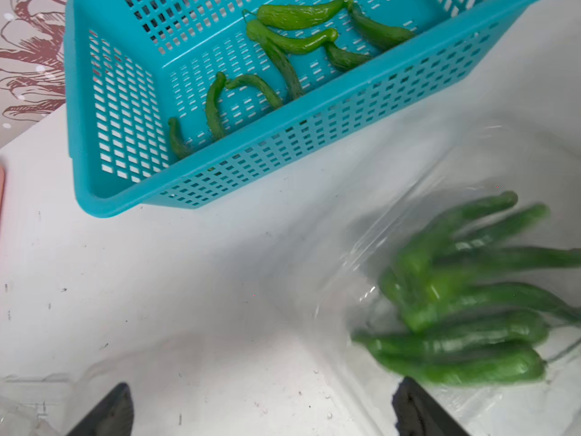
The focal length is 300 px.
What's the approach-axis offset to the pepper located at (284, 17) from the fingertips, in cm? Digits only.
30.9
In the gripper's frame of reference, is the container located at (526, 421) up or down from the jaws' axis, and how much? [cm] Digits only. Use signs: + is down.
9.6
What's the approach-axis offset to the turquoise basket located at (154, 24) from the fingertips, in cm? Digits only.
34.4
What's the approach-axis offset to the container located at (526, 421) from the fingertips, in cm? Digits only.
5.2
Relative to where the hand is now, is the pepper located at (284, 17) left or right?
right
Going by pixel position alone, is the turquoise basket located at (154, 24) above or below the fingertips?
above
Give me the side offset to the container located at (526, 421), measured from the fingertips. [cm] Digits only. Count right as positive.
16.4
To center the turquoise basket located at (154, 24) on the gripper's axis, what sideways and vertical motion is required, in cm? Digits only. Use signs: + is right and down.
[-11.7, -12.2]
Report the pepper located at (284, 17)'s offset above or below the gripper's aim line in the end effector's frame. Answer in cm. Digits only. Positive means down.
-12.5
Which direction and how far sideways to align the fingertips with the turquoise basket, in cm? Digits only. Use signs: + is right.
-11.7
